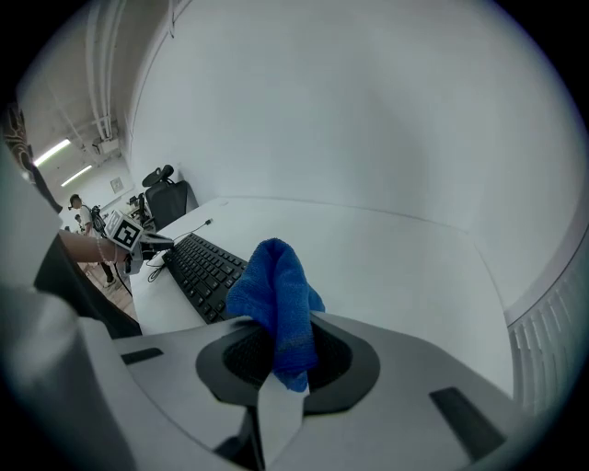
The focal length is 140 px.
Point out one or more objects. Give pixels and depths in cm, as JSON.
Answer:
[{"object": "keyboard", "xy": [205, 271], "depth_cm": 25.9}, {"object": "blue cloth", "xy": [275, 298], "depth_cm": 9.5}]

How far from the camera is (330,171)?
40.1 centimetres

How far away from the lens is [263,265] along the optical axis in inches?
4.07

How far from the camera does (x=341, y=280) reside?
0.225 metres

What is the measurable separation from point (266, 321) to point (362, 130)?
17.59 inches

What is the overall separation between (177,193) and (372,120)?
1326 millimetres

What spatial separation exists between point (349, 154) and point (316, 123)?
13.4cm

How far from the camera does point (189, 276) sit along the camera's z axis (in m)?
0.253

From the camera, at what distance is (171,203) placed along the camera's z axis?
943mm

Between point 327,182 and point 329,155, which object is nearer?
point 329,155

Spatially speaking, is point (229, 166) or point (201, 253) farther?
point (229, 166)

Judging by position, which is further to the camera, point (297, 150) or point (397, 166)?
point (297, 150)

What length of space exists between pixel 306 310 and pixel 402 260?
0.829 feet

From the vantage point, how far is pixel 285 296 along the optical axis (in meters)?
0.091

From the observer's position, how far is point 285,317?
0.268ft

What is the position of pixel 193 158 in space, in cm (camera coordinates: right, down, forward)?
(-63.7, -52.7, 70.4)

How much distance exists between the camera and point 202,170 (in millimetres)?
731

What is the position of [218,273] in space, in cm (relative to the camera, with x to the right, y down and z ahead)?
(-14.5, 6.5, 24.9)
